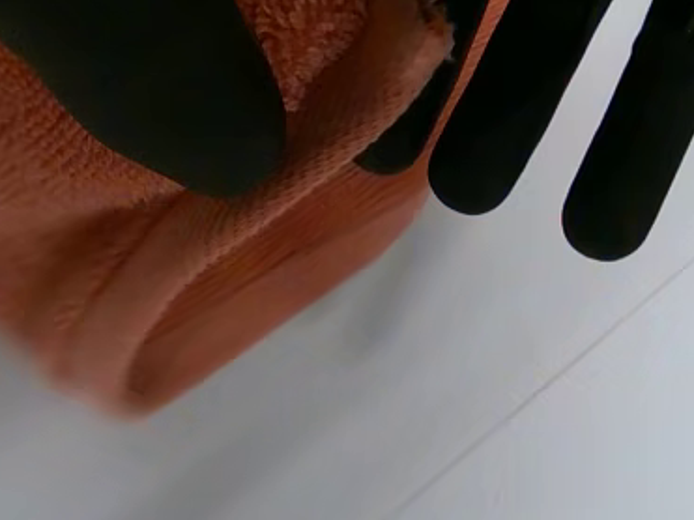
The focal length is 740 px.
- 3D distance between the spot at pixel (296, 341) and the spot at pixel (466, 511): 92 mm
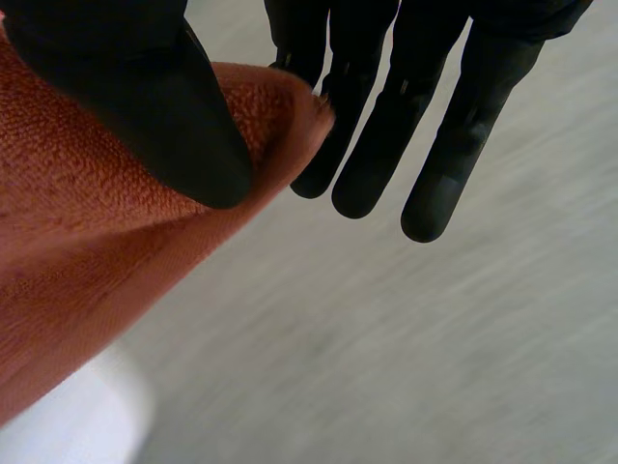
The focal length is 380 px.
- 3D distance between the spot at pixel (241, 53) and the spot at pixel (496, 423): 675 mm
